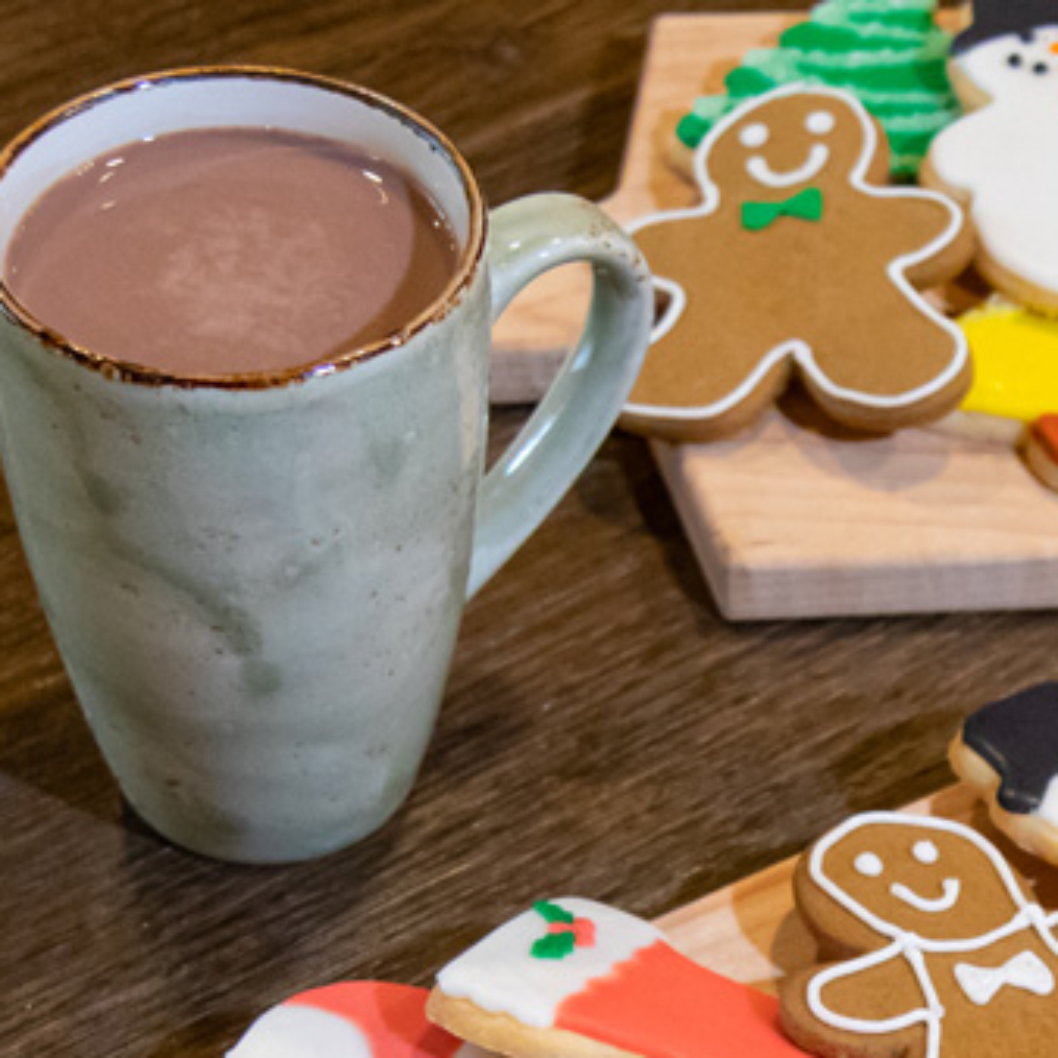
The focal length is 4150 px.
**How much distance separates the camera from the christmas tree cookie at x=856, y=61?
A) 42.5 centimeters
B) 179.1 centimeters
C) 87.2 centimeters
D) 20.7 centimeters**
C

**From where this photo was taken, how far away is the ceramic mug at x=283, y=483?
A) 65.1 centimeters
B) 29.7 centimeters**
A

